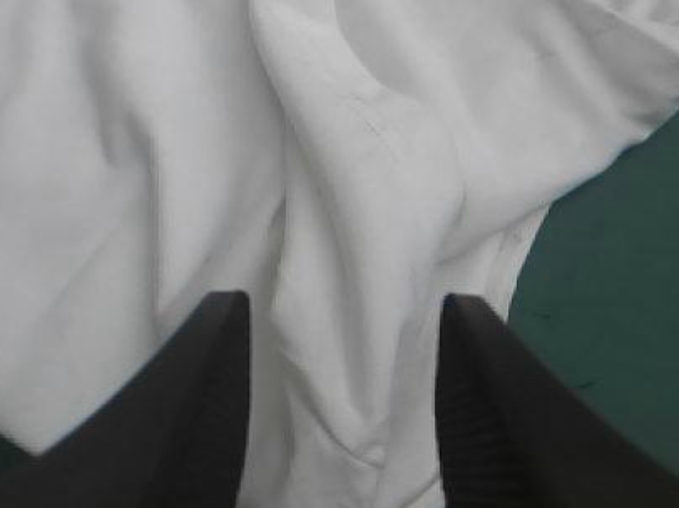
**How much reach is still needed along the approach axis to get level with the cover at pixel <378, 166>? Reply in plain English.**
Measured along the approach axis, the fingertips are short of the cover at pixel <378, 166> by 4.5 inches.

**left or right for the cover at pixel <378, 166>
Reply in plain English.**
For alignment with the cover at pixel <378, 166>, the direction of travel is right.

